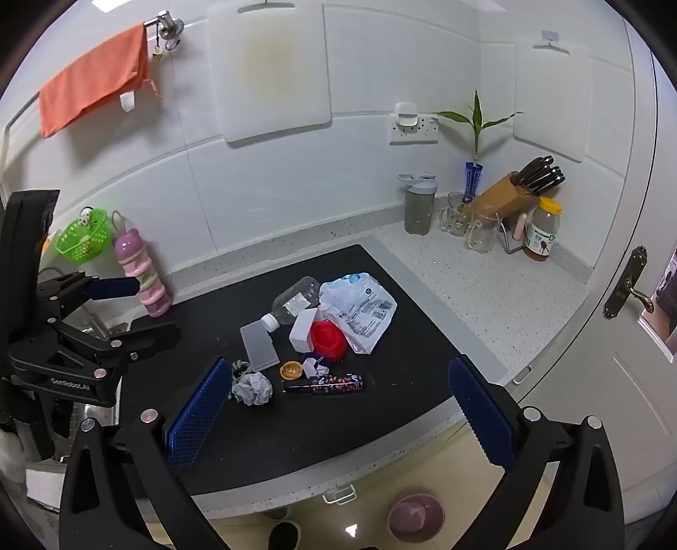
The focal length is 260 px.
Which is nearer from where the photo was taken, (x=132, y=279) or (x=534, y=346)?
(x=132, y=279)

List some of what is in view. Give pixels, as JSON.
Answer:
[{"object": "green basket", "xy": [83, 237]}]

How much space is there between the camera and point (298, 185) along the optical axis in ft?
1.89

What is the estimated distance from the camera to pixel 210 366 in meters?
0.09

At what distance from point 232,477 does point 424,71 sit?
94.2 cm

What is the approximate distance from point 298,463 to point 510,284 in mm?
570

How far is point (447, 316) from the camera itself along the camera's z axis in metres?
0.47

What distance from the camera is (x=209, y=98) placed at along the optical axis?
1.207 feet

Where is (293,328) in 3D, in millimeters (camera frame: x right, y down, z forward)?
(-77, 69, 424)

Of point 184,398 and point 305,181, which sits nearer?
point 184,398

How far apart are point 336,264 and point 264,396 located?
0.36m

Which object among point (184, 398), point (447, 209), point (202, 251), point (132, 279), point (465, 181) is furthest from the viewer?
point (465, 181)

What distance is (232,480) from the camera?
0.26 meters

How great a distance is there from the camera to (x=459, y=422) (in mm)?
322

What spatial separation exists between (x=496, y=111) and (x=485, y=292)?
0.58 meters

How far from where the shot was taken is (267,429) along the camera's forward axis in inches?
12.96

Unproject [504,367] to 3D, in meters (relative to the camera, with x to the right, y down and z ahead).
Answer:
(0.284, 0.139, 0.371)

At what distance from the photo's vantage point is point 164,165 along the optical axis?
1.337 ft
